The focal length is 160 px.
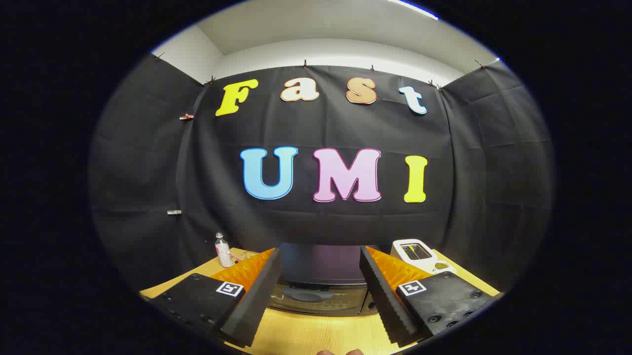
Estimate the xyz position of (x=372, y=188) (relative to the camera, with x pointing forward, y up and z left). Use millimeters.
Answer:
(822, -24, -270)

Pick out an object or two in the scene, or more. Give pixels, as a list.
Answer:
- dark handle [307, 295]

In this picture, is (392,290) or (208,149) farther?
(208,149)

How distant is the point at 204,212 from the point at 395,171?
113.5 cm

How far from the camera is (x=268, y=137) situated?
2.686 ft

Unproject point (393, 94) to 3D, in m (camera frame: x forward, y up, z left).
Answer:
(0.836, 0.679, -0.484)

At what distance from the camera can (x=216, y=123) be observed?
806 millimetres

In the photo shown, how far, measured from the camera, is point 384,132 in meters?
0.830

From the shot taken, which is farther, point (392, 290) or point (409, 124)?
point (409, 124)

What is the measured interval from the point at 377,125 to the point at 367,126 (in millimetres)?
64

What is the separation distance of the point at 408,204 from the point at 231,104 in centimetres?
130.5

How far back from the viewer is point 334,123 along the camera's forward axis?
0.829 meters

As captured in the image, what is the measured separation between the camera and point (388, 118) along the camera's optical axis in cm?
83.3

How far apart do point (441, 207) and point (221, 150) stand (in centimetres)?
141.5

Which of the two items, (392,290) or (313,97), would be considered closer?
(392,290)

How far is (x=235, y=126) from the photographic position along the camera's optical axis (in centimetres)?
81.2

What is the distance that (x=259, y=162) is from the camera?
80.8 centimetres

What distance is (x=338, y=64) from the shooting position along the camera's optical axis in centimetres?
85.0
